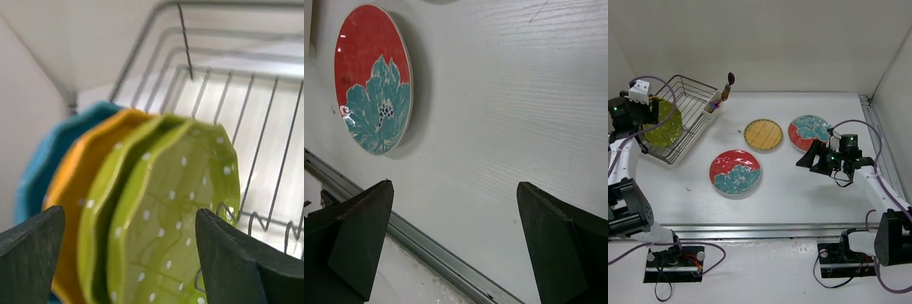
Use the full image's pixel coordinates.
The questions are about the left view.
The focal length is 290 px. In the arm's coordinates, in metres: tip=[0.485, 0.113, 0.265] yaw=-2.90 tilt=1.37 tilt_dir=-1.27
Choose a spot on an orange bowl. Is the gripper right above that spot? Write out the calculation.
Orange bowl: pixel (77, 191)
Spot straight below the gripper: (163, 253)
Offset right in the image ≈ -0.046 m
Offset up in the image ≈ 0.030 m
Image right, in the arm's axes = (cos(yaw), sin(yaw)) = (cos(-2.90), sin(-2.90)) = (-0.971, -0.239)
Image up, in the arm's axes = (-sin(yaw), cos(yaw)) = (0.239, -0.971)
Move = offset right · image right + offset up · image up = -0.046 · (-0.971, -0.239) + 0.030 · (0.239, -0.971) = (0.052, -0.018) m
New position = tip + move = (0.485, 0.113) + (0.052, -0.018) = (0.537, 0.095) m
Length of the move = √(0.052² + (-0.018)²) = 0.055 m
Lined up (within 0.02 m)? 0.055 ≥ 0.02, so no
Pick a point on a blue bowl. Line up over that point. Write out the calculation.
Blue bowl: pixel (39, 176)
Spot straight below the gripper: (163, 253)
Offset right in the image ≈ -0.073 m
Offset up in the image ≈ 0.042 m
Image right, in the arm's axes = (cos(yaw), sin(yaw)) = (cos(-2.90), sin(-2.90)) = (-0.971, -0.239)
Image up, in the arm's axes = (-sin(yaw), cos(yaw)) = (0.239, -0.971)
Move = offset right · image right + offset up · image up = -0.073 · (-0.971, -0.239) + 0.042 · (0.239, -0.971) = (0.081, -0.023) m
New position = tip + move = (0.485, 0.113) + (0.081, -0.023) = (0.566, 0.090) m
Length of the move = √(0.081² + (-0.023)²) = 0.084 m
Already lined up (within 0.02 m)? 0.084 ≥ 0.02, so no
